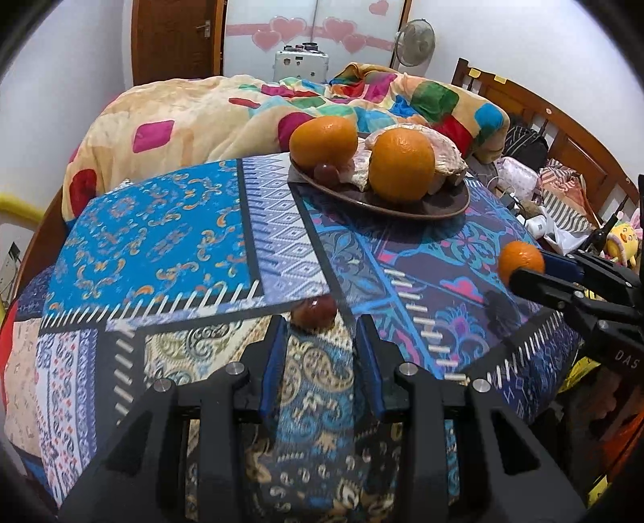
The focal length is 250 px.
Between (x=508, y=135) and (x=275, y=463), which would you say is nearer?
(x=275, y=463)

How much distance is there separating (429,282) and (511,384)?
0.095 m

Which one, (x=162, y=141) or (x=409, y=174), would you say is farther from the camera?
(x=162, y=141)

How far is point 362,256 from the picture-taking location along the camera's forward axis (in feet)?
0.572

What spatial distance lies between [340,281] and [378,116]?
1.824 feet

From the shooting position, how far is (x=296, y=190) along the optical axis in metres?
0.219

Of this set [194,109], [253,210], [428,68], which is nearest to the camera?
[253,210]

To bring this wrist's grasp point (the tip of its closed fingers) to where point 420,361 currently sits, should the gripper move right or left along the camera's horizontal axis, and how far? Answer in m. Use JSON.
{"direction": "right", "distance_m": 0.054}

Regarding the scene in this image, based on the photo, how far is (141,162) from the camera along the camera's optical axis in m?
0.354

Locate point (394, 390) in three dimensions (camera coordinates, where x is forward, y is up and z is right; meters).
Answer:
(0.071, -0.043, 0.023)

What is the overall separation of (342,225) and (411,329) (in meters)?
0.096

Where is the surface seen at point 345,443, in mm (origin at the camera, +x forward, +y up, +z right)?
(90, -85, 11)

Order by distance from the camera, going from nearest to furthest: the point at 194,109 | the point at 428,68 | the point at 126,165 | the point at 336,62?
the point at 126,165, the point at 194,109, the point at 428,68, the point at 336,62

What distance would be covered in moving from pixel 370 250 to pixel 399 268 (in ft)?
0.084

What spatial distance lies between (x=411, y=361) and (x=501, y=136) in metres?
0.801

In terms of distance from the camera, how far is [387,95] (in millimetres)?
706

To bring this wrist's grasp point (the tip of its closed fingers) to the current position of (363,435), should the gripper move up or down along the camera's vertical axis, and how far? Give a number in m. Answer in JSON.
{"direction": "down", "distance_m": 0.048}

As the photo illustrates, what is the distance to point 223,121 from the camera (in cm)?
41.1

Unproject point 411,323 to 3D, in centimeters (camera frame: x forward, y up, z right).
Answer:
(14.0, -3.9, 5.4)

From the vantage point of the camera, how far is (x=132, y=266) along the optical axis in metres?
0.145

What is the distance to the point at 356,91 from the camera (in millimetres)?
866

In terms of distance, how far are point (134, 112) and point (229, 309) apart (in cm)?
59.9

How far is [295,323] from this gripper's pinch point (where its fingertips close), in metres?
0.015

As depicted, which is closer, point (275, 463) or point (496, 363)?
point (275, 463)

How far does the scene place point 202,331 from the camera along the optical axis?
0.123 meters

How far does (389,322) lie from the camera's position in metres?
0.139

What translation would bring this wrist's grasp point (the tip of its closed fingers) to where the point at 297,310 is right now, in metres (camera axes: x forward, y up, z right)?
(0.002, 0.007, -0.014)
